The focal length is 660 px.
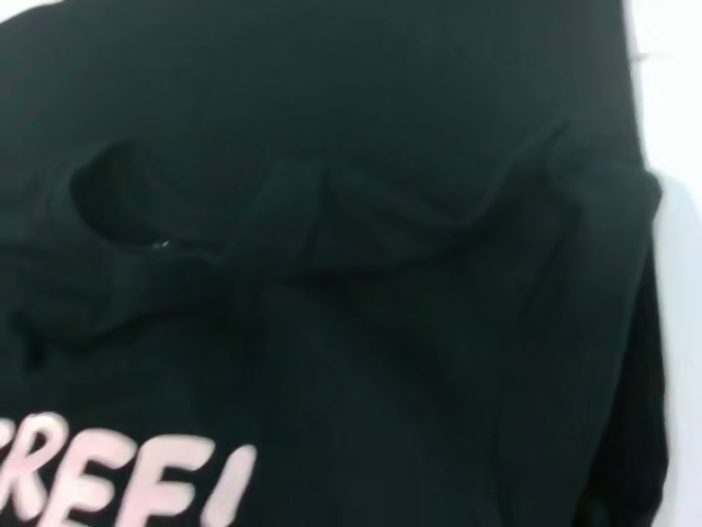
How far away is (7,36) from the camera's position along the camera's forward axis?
1.894 feet

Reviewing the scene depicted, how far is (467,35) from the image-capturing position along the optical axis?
0.37 m

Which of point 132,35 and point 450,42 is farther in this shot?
point 132,35

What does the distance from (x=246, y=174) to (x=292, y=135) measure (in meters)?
0.04

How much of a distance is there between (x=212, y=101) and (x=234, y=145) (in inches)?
1.80

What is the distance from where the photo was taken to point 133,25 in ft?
1.62

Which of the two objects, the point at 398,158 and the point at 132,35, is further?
the point at 132,35

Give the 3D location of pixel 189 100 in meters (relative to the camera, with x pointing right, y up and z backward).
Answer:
(-0.109, 0.107, -0.434)

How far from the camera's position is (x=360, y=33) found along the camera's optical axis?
0.40 metres

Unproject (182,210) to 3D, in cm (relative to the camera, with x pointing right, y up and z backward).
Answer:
(-10.2, 3.2, -38.8)

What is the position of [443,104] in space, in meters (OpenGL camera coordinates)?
(0.045, 0.085, -0.351)

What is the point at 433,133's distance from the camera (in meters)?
0.34

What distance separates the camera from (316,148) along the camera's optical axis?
0.37 metres

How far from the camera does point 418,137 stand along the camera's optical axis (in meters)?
0.35

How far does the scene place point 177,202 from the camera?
393 mm

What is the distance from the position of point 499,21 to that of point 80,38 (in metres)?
0.33

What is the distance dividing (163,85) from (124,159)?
61 millimetres

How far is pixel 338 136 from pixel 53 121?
233mm

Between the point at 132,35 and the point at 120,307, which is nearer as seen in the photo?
the point at 120,307

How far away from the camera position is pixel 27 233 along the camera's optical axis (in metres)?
0.42

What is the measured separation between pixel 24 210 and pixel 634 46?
1.230ft
